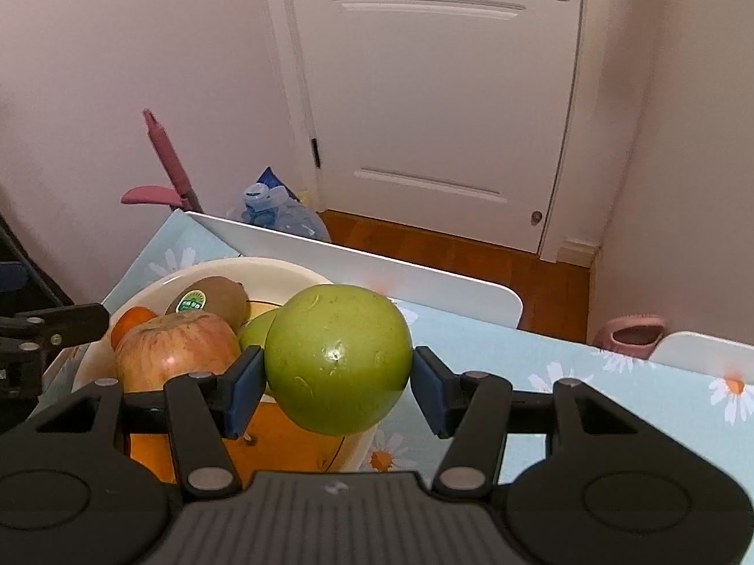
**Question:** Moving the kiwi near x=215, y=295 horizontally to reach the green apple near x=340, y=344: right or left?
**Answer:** right

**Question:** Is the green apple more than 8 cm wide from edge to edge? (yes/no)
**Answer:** no

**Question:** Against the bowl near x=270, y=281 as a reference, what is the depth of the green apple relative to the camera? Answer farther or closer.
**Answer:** closer

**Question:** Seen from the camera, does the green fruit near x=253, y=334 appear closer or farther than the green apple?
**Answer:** farther

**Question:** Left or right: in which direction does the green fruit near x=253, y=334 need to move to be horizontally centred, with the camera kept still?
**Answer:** right

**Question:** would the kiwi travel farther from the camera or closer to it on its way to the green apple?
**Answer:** closer

